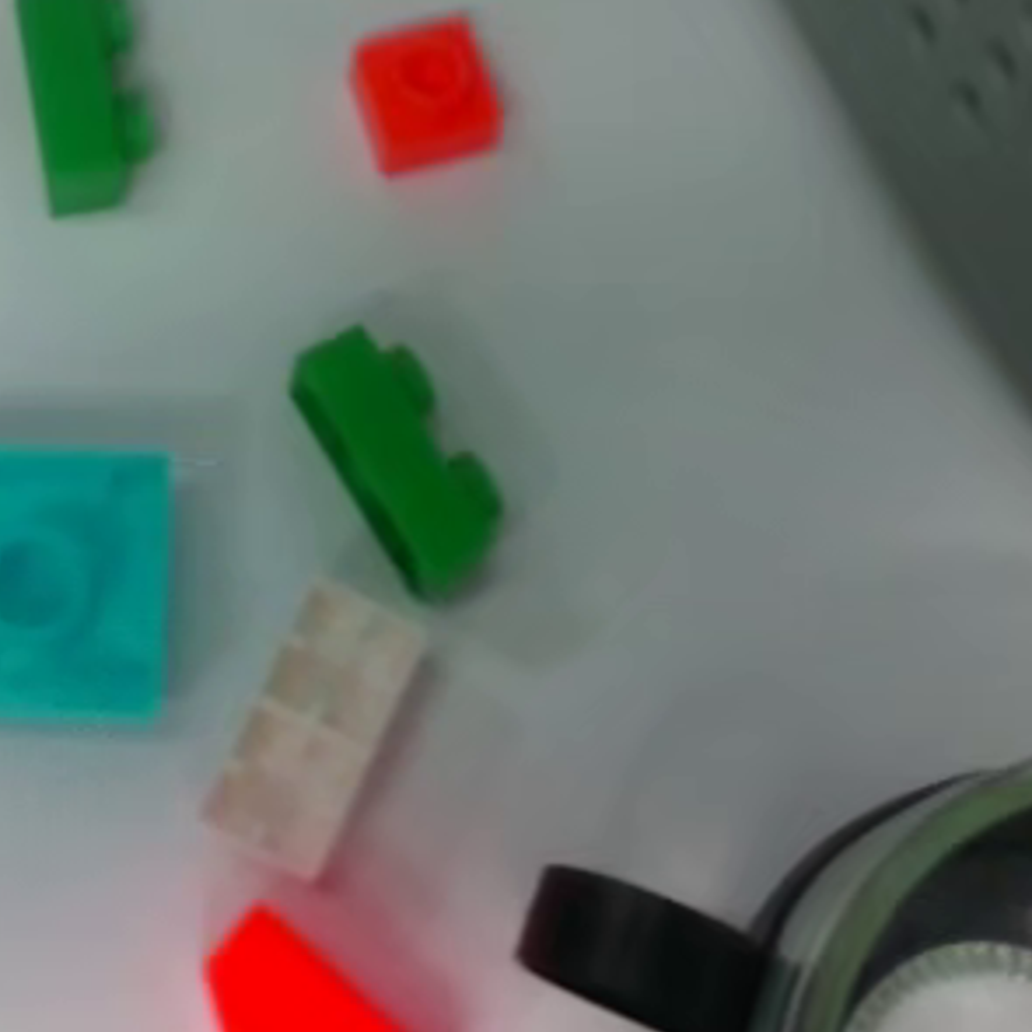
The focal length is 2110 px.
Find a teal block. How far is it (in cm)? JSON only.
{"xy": [33, 564], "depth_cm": 25.0}
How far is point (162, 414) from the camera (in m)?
0.266
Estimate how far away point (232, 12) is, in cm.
28.5
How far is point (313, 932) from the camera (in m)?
0.247
